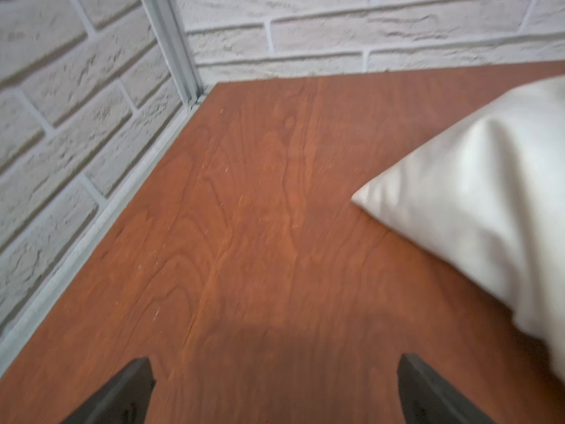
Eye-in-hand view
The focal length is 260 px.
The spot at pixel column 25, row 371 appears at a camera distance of 17.6 cm.
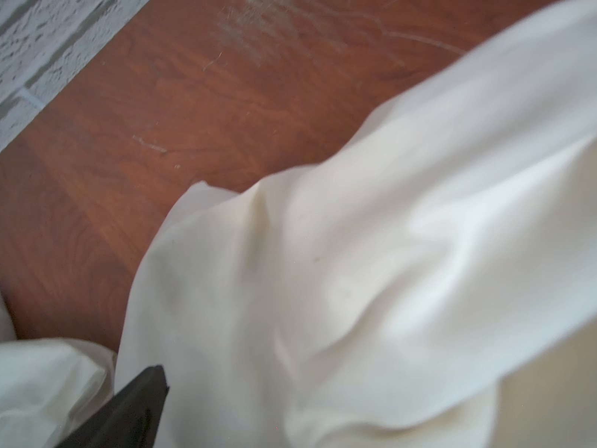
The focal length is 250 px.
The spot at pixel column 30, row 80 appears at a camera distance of 30.6 cm.
